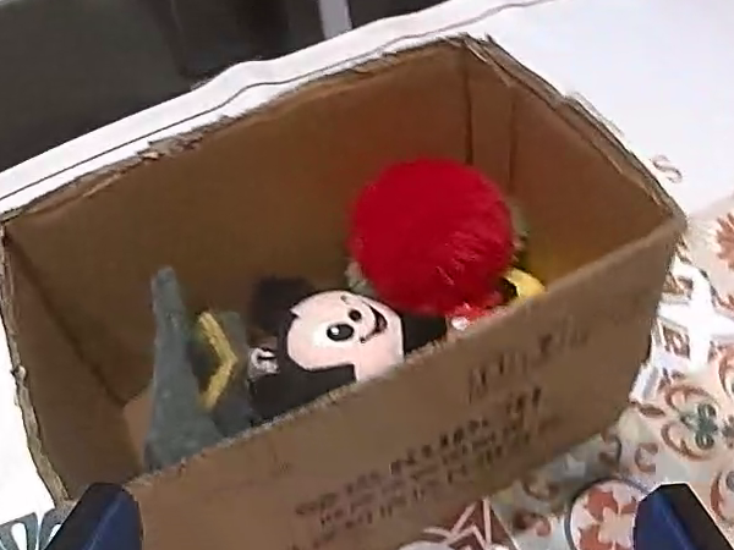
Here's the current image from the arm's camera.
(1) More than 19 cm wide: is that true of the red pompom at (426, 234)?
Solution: nope
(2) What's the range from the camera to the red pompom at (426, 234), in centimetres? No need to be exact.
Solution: Approximately 34 cm.
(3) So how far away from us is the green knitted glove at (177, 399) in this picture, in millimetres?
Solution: Roughly 298 mm from the viewpoint.
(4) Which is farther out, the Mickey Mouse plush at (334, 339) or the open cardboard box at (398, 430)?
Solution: The Mickey Mouse plush is further away.
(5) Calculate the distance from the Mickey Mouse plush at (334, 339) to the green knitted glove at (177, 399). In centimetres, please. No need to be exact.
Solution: Close to 8 cm.
